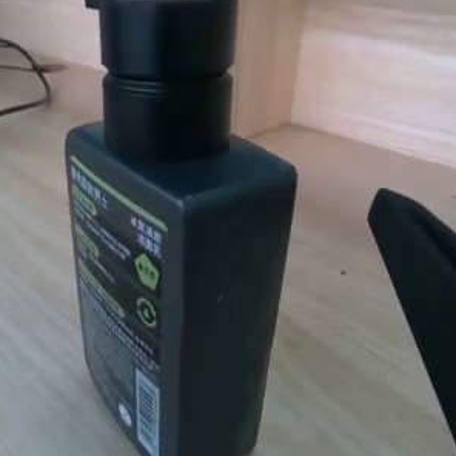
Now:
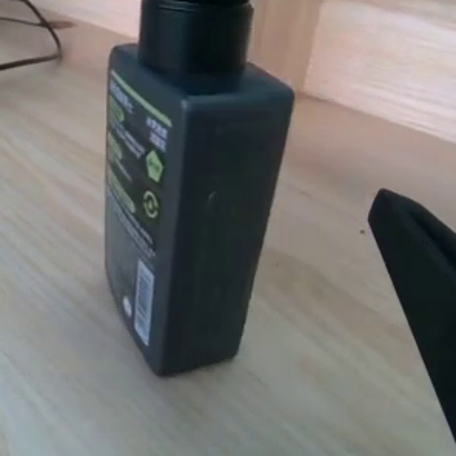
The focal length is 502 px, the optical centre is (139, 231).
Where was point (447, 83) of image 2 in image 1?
[434, 107]
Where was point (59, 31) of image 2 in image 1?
[50, 75]
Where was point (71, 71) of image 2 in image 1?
[59, 115]
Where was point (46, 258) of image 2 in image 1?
[9, 319]
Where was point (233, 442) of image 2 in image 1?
out of view
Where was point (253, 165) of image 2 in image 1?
moved
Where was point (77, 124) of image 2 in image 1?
[57, 171]
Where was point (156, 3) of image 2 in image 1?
moved
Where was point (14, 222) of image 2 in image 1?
out of view
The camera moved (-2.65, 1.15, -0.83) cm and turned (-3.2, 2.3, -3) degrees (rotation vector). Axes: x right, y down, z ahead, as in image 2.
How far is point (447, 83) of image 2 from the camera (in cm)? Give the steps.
In image 1: (434, 107)
Lens distortion: too large to triangulate
Depth ≈ 37.7 cm
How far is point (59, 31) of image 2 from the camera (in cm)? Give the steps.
In image 1: (50, 75)
Lens distortion: small
Corrected for the turn = (50, 75) rotated by (3.2, -2.3, 3) degrees = (36, 37)
Shift in x = 36 − 59 = -23 px
Pixels from centre = 36 − 139 = -103 px
Depth = (focal length × move right − pixels from centre × move ahead) ÷ shift = (502 × (-2.65) − (-103) × (-0.83)) ÷ (-23) = (-1330.3 − 85.49) ÷ (-23) = -1415.79 ÷ (-23) = 61.6 cm
